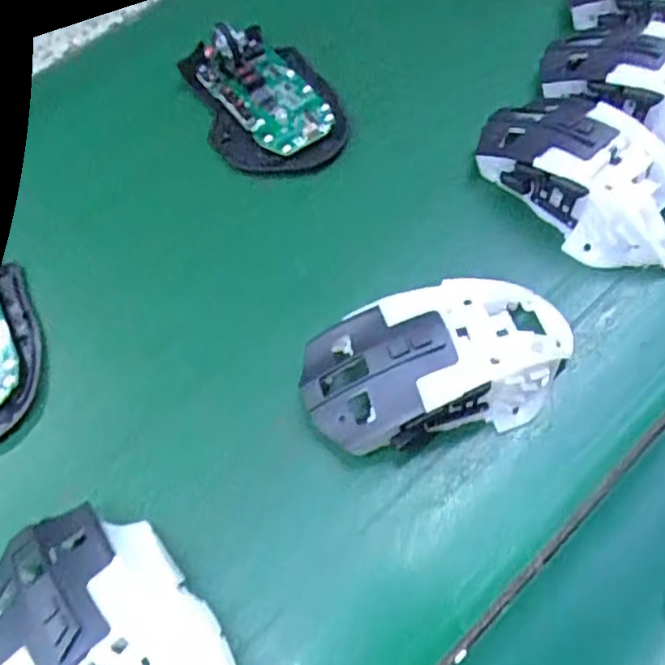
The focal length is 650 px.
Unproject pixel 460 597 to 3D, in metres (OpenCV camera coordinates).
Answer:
(0.048, 0.100, 0.244)

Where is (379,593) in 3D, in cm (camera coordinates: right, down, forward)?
(1.8, 10.0, 24.8)

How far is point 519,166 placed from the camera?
30.9 cm

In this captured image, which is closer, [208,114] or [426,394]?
[426,394]

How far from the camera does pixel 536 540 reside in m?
0.250

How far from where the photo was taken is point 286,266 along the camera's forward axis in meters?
0.333

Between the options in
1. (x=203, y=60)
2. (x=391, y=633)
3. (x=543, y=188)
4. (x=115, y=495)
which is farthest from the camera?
(x=203, y=60)

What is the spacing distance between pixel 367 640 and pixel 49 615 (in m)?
0.113

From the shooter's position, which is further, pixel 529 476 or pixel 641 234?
pixel 641 234

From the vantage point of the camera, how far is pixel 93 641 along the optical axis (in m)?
0.212

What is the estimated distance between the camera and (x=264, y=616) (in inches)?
9.69

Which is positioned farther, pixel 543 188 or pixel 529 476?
pixel 543 188

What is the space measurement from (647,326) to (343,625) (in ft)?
0.605

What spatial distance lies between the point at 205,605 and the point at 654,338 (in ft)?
0.725

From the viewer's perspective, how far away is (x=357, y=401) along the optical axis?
10.21 inches

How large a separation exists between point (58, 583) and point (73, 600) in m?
0.011

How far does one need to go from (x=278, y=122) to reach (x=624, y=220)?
0.187 meters

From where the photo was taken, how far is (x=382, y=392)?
255 millimetres

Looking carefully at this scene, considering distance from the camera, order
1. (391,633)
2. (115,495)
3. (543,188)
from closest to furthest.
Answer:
(391,633)
(115,495)
(543,188)

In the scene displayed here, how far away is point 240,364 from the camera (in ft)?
1.038

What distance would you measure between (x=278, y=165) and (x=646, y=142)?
0.182 m

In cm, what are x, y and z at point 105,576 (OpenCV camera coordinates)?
(-8.0, 8.6, 22.7)

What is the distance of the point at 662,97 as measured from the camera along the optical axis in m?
0.315
